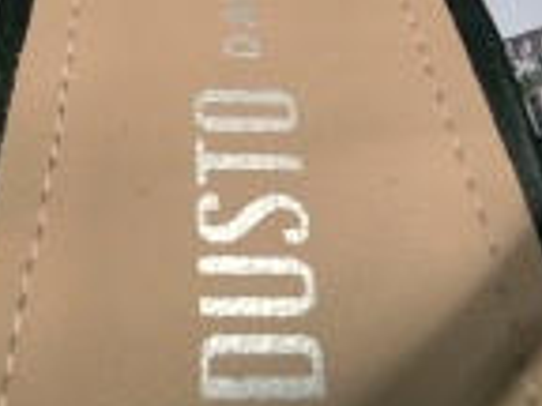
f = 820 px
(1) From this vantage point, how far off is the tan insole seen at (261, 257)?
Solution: It's roughly 2.8 in from the lens.
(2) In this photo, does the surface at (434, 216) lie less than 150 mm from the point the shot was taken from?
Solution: Yes
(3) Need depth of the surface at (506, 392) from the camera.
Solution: The surface at (506, 392) sits about 2.6 in away.
